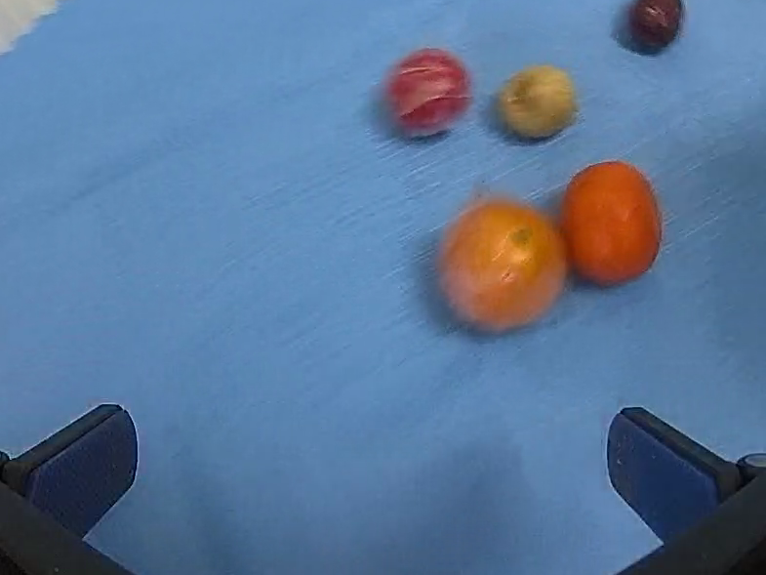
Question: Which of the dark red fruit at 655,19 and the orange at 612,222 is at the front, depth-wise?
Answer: the orange

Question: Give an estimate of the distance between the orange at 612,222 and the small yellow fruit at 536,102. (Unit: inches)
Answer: about 2.2 inches

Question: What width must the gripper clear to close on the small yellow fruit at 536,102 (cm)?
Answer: about 2.8 centimeters

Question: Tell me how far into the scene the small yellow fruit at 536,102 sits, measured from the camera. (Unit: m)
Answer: about 0.244 meters

